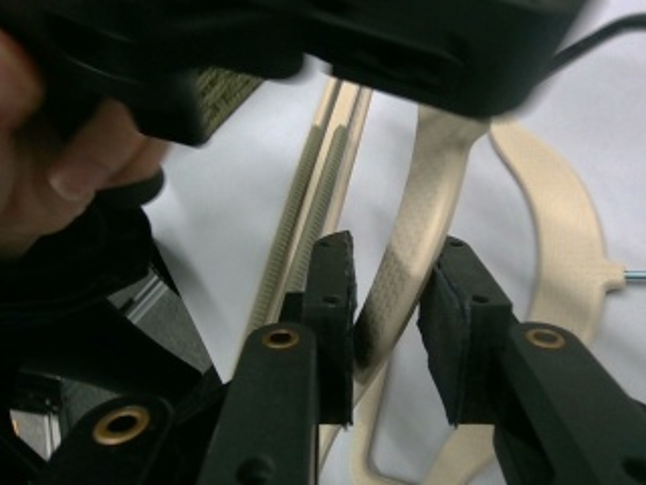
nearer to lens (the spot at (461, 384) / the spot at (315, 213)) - The spot at (461, 384).
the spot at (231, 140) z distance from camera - 0.283m.
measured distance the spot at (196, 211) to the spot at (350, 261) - 0.188m.
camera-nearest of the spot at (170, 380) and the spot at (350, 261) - The spot at (350, 261).
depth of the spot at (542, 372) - 0.059m.
